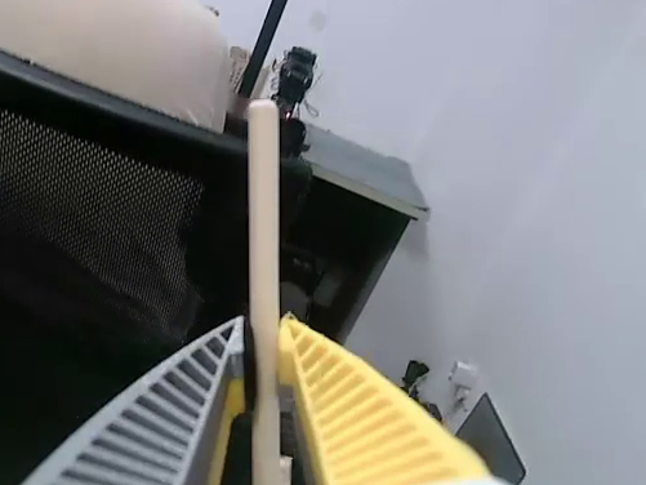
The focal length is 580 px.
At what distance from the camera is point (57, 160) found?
0.405 meters

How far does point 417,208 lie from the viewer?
1753 millimetres

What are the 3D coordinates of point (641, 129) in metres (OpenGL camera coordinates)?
(0.676, 0.241, -1.284)

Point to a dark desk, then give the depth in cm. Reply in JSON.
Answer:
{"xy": [357, 172], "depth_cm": 181.0}

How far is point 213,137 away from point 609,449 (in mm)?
1058

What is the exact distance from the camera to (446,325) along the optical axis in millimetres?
1908

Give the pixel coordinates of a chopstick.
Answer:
(263, 208)

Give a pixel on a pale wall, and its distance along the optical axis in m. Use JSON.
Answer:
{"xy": [564, 116], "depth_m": 1.600}

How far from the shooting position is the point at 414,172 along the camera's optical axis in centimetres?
190.9

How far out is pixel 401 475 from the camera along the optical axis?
0.086 m

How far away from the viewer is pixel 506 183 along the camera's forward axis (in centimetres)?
176.5

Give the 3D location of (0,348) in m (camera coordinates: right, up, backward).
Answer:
(-0.242, -0.080, -0.433)

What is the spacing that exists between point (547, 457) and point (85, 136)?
1.243 m

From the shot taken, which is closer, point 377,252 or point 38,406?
point 38,406

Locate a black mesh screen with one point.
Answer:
(23, 219)

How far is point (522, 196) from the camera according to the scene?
1737 millimetres

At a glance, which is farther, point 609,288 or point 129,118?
point 609,288

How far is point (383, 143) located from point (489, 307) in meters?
0.612

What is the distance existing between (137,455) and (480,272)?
1.827 metres

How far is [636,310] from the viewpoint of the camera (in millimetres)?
1161

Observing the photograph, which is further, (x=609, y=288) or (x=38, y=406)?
(x=609, y=288)
